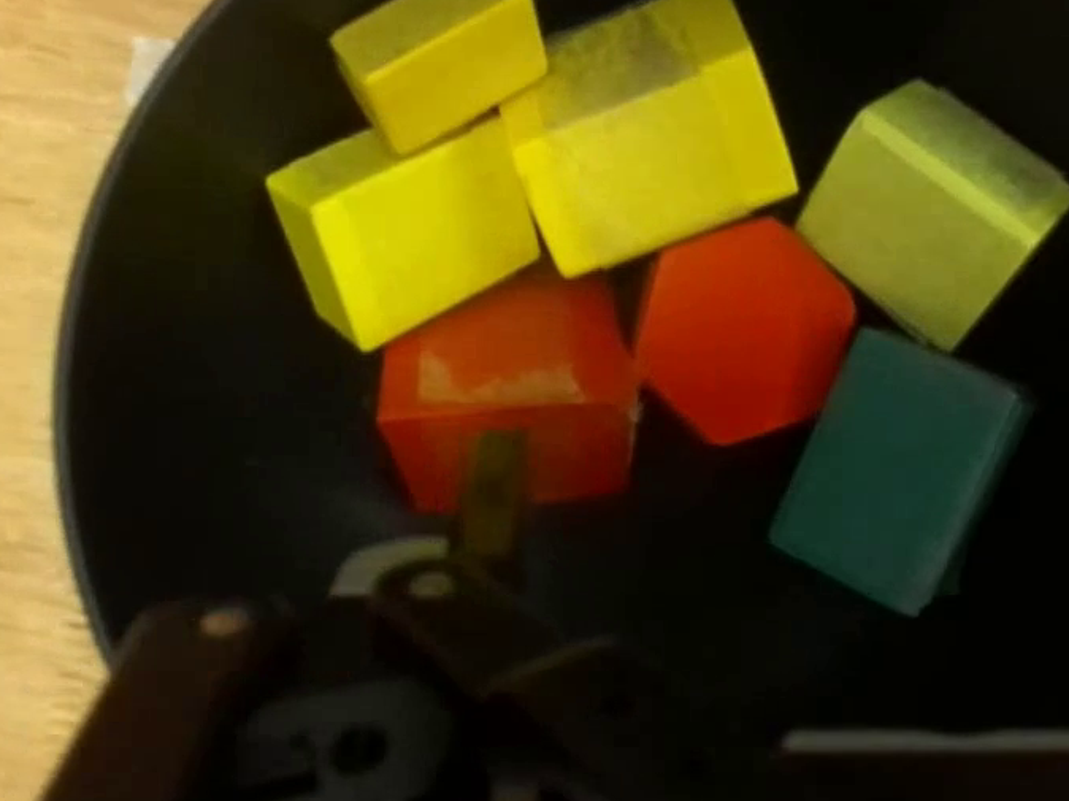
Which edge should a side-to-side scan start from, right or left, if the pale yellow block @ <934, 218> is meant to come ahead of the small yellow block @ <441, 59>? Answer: right
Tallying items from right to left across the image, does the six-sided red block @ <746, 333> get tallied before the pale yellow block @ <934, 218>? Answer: no
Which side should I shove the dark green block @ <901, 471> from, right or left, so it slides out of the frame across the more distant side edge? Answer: right
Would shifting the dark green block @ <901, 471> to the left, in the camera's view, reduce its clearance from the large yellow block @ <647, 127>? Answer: yes
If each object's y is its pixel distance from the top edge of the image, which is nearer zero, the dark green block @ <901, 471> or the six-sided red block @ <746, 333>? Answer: the six-sided red block
